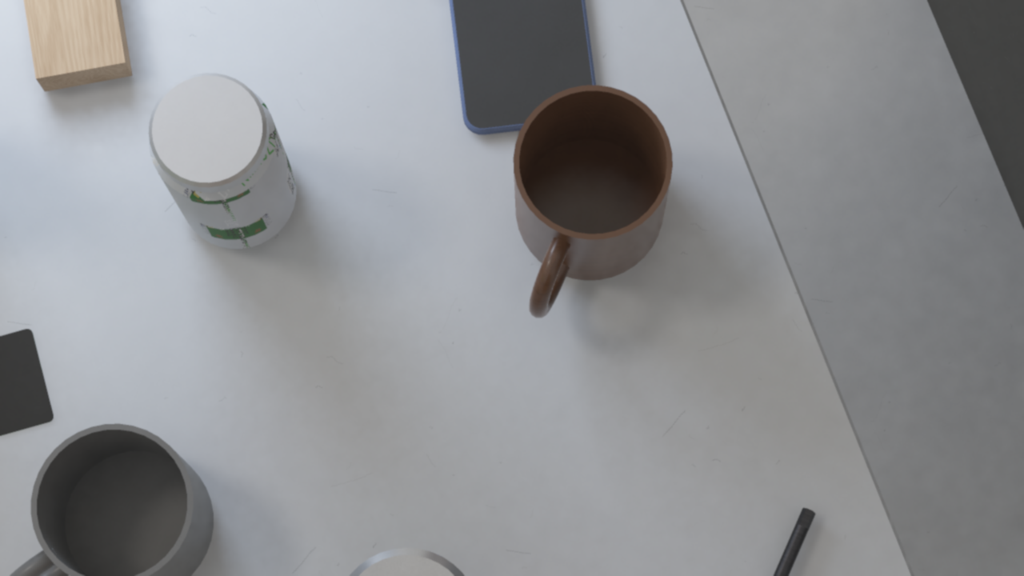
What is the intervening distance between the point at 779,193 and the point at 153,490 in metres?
1.02

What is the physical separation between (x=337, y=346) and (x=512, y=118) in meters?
0.16

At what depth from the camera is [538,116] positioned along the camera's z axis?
4.430ft

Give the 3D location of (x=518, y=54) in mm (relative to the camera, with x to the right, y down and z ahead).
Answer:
(3, -130, 1449)

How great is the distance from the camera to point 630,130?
55.08 inches

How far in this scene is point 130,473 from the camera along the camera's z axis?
4.621ft

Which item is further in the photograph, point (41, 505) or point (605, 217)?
point (605, 217)

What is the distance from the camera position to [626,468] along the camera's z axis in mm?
1410

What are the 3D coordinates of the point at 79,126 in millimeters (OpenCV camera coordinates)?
(-242, -91, 1452)

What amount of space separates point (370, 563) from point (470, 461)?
0.445ft

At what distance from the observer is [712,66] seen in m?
2.33

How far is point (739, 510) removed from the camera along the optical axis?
55.29 inches

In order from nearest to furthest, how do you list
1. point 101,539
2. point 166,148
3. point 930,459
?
point 166,148 → point 101,539 → point 930,459

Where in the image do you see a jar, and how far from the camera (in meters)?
(222, 160), 1.303 meters

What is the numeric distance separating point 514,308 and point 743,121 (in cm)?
93.2

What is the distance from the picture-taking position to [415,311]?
1.43 m

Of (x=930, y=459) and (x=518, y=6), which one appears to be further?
(x=930, y=459)

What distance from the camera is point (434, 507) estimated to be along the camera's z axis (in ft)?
4.62
